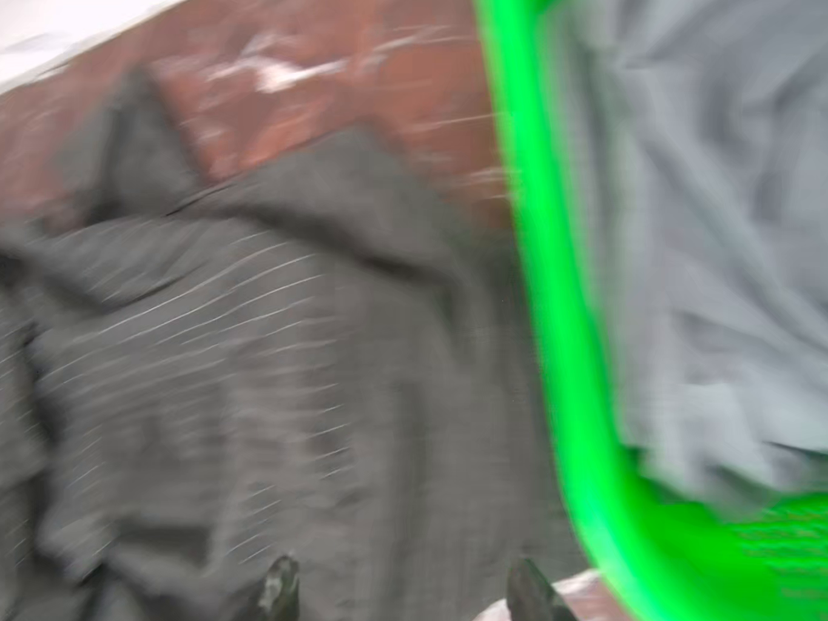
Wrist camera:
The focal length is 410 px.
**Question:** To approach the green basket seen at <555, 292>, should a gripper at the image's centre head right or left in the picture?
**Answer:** right

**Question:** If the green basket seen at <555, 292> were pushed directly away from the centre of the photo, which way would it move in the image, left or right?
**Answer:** right

